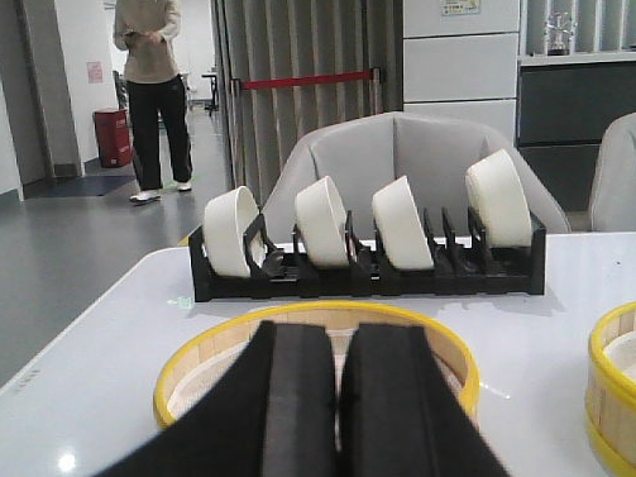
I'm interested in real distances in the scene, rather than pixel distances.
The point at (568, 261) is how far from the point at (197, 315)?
47.0 centimetres
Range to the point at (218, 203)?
74.4 centimetres
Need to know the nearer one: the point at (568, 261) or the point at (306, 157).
The point at (568, 261)
